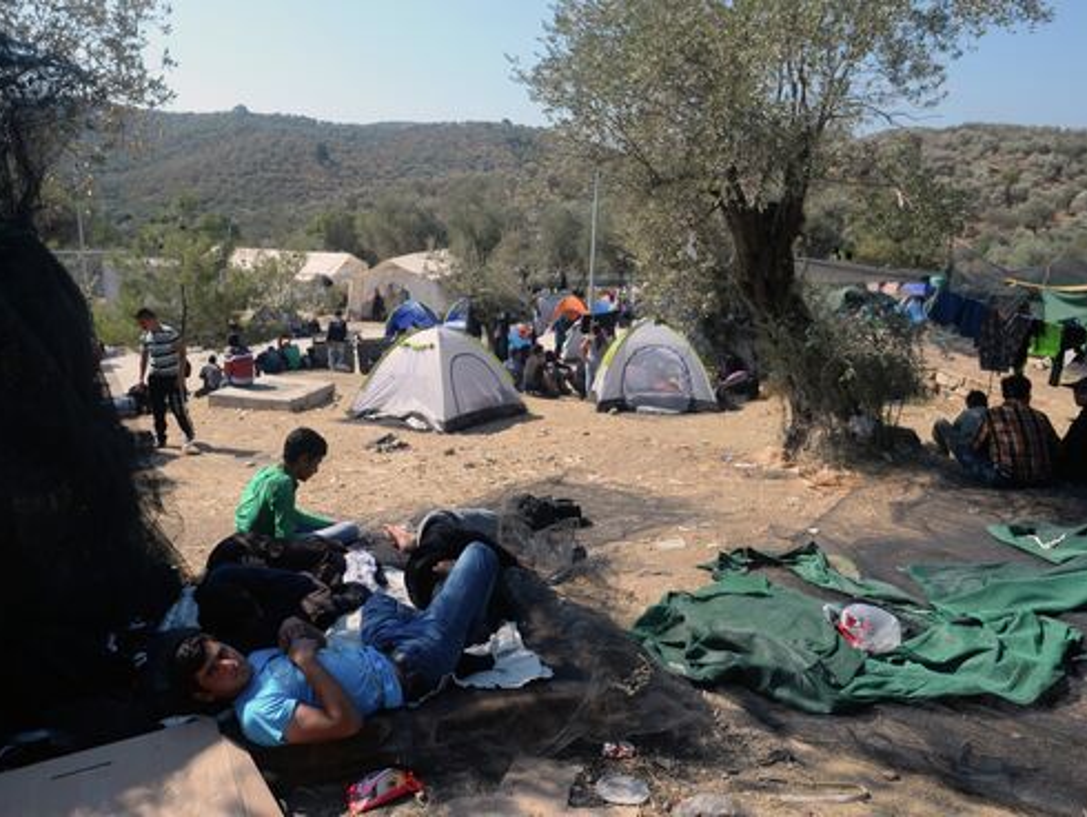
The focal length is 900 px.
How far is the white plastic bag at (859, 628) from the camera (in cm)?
444.1
